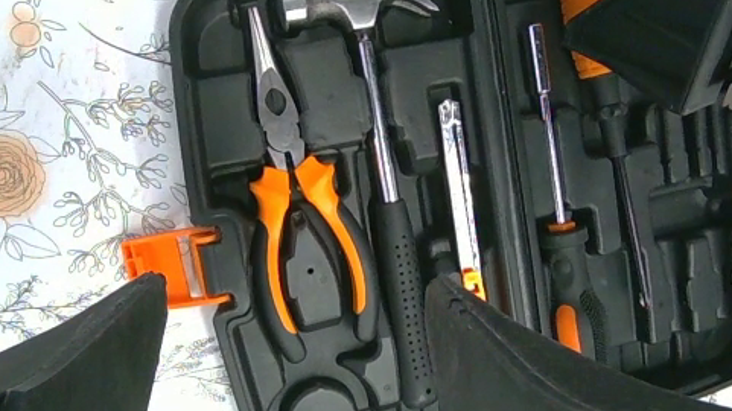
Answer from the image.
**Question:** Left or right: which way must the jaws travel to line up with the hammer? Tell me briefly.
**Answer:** My answer: right.

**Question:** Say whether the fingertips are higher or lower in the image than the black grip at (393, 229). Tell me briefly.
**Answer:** In the image, the fingertips appear lower than the black grip at (393, 229).

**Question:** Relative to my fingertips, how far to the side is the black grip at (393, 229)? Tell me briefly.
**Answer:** Close to 1.8 in to the right.

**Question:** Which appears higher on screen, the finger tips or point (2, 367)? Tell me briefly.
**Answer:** In the photo, the finger tips appear higher than point (2, 367).

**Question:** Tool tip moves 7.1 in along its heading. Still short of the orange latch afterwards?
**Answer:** no

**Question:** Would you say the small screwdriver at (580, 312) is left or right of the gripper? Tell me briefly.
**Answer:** I'd say right.

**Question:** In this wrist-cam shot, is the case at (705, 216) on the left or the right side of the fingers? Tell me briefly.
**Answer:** Right.

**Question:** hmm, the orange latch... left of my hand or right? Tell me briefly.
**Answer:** Left!

